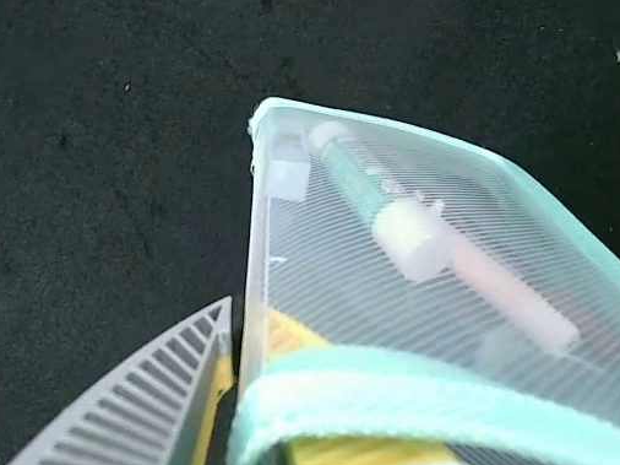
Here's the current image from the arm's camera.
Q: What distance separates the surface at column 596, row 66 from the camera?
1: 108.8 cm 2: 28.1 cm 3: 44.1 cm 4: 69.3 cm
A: 2
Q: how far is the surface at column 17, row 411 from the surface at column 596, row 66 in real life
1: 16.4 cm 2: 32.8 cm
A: 2
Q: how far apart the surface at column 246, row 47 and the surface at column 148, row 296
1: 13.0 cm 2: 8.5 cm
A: 1
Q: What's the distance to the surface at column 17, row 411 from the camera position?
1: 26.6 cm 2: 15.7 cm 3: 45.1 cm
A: 1
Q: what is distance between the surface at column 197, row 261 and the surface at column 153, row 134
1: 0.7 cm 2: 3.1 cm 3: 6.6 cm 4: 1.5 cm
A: 3
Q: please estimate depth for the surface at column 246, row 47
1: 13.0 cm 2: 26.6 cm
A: 2
